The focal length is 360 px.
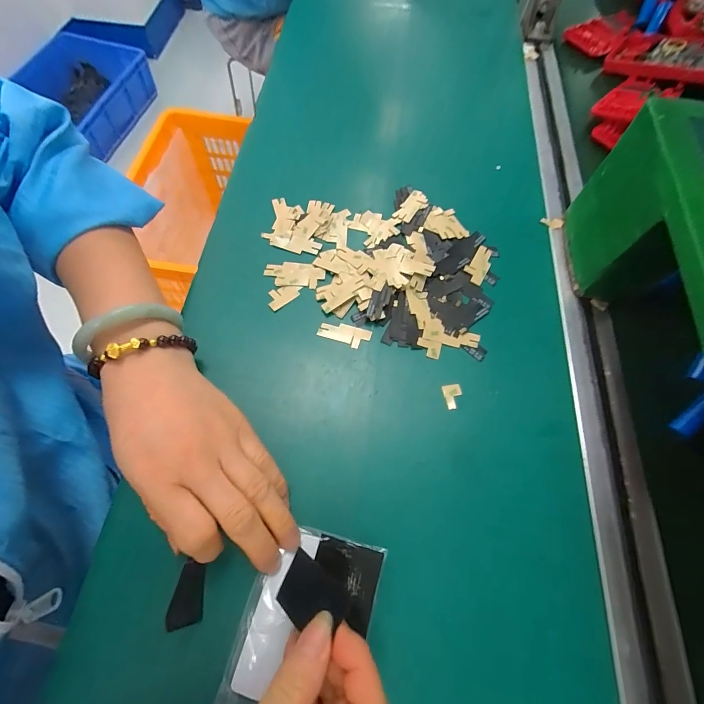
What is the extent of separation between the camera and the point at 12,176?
24.3cm

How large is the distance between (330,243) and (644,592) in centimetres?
32.5

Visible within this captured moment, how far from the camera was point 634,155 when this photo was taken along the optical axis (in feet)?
0.83

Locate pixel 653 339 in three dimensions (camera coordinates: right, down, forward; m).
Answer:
(0.236, -0.009, 0.285)

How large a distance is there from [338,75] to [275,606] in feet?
3.19

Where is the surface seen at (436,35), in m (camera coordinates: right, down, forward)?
(0.140, -0.527, 0.607)

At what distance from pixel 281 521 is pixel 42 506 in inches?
6.83

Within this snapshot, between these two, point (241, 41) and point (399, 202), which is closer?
point (399, 202)

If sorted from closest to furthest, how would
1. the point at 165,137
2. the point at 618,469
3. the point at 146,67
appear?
1. the point at 618,469
2. the point at 165,137
3. the point at 146,67

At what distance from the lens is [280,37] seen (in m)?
0.81

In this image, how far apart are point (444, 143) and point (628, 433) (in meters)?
0.80

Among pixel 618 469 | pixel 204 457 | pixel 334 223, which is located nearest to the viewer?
pixel 204 457

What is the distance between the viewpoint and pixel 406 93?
30.16 inches

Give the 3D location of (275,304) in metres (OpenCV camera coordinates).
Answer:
(-0.061, -0.038, 0.291)

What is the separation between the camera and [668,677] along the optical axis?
0.20 metres

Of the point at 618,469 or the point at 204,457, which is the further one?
the point at 618,469

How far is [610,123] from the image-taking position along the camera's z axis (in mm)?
375

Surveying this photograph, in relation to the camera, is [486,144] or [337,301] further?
[486,144]

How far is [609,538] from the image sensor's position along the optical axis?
0.747 feet

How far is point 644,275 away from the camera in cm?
26.4

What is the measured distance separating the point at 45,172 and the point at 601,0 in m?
0.73

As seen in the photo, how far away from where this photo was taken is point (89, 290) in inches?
10.27

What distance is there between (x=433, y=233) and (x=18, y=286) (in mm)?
302
